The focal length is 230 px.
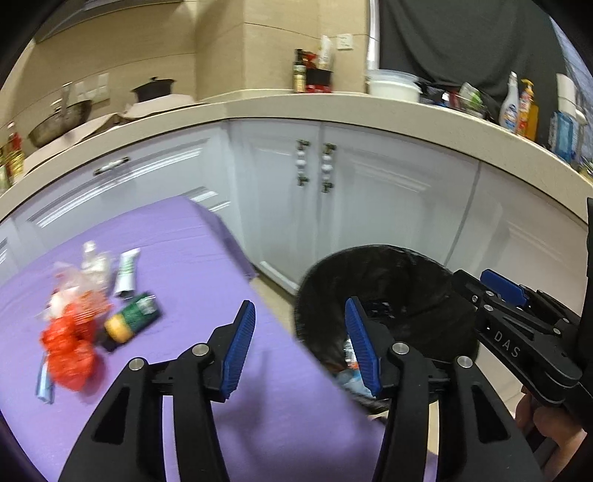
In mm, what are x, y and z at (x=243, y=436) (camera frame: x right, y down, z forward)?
(-34, 113, 100)

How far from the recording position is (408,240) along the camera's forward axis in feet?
1.43

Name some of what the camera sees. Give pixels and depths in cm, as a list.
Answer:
- purple-covered tabletop [185, 237]: 26.8 cm
- bin [386, 267]: 38.4 cm
- white tube [126, 273]: 18.8 cm
- purple cloth [193, 267]: 22.3 cm
- yellow cap [132, 321]: 14.0 cm

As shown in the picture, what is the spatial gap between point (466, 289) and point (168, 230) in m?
0.35

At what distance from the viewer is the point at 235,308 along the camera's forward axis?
18.4 cm

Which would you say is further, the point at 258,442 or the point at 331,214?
the point at 331,214

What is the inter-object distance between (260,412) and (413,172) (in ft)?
1.38

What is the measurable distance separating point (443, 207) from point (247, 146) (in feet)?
1.93

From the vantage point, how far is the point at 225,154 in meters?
0.72

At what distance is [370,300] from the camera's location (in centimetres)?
41.9

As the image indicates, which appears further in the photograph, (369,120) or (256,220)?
(256,220)

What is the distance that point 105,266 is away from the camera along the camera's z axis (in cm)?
17.7

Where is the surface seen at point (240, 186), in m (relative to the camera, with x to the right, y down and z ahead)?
(-0.221, -0.232, 0.796)

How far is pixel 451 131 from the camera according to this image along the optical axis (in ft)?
0.84

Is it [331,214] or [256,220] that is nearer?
[331,214]

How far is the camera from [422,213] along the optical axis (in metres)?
0.39

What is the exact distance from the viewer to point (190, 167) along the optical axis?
0.64 meters

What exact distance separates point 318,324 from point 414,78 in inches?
29.78
